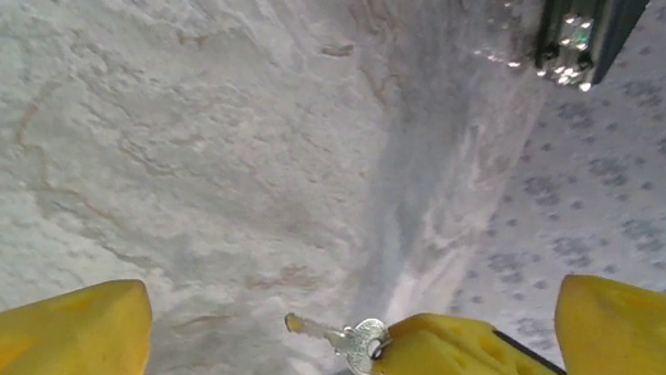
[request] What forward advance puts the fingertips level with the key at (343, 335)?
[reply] I'd say 0.033 m.
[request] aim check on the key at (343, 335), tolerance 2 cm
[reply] No
